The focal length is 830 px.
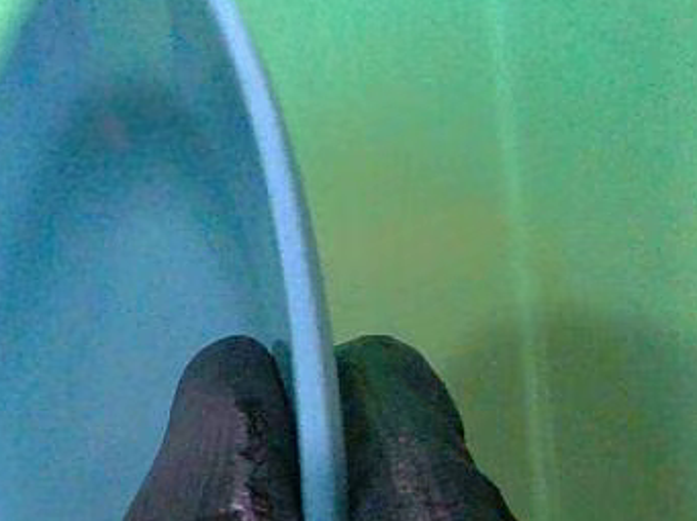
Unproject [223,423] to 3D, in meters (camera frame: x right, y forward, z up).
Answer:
(-0.011, 0.071, -0.014)

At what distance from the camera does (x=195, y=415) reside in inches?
2.87

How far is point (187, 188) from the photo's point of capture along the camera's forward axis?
0.14 m

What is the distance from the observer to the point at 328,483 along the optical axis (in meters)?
0.07

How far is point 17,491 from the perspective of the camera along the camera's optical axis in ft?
0.68

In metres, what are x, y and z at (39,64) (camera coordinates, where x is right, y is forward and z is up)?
(-0.066, 0.173, 0.042)

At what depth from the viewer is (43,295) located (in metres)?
0.20

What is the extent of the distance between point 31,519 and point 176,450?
0.16 m

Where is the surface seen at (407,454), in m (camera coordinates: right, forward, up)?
(0.005, 0.070, -0.016)

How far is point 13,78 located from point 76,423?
0.267 feet

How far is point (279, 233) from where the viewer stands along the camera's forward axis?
8.0cm

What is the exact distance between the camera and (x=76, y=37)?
0.524 feet

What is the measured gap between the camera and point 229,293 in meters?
0.13

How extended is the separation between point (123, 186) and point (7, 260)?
0.06 m

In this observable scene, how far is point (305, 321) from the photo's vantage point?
75mm
